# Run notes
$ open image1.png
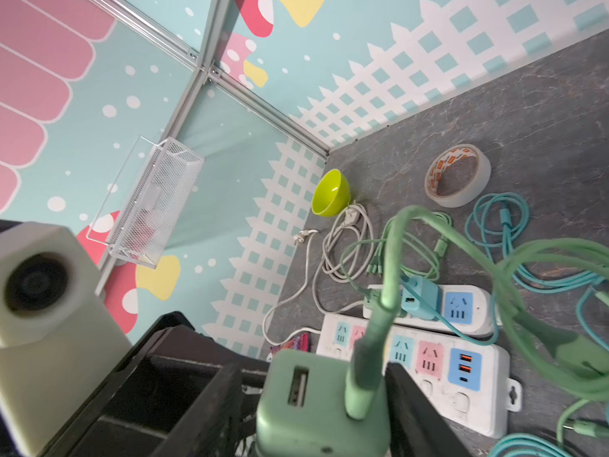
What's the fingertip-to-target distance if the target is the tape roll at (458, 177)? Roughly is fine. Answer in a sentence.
The distance from the fingertips to the tape roll at (458, 177) is 43 centimetres.
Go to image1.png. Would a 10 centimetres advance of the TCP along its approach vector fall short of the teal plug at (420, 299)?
yes
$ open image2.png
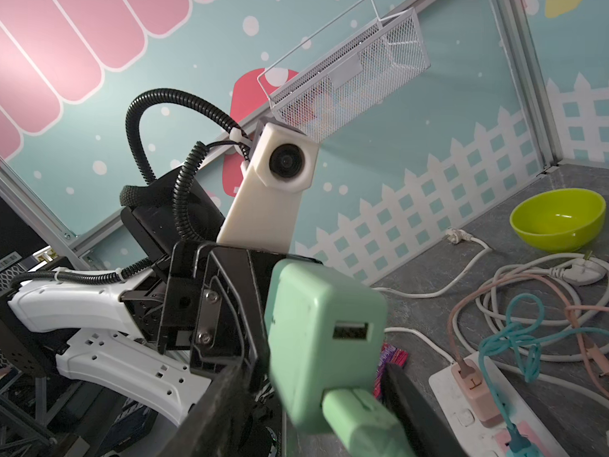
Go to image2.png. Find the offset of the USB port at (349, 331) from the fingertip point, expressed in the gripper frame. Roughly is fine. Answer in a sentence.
In the tool frame, the USB port at (349, 331) is offset from the fingertips by 1 centimetre right, 3 centimetres up and 1 centimetre back.
